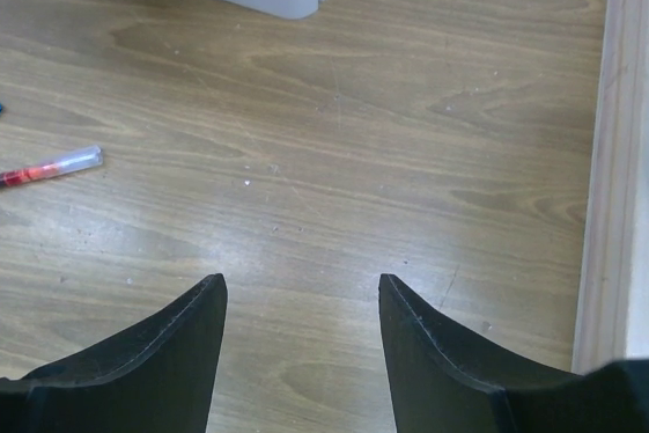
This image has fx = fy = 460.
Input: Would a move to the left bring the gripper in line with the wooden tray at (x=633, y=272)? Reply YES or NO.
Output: NO
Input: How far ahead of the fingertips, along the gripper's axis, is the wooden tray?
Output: 6 cm
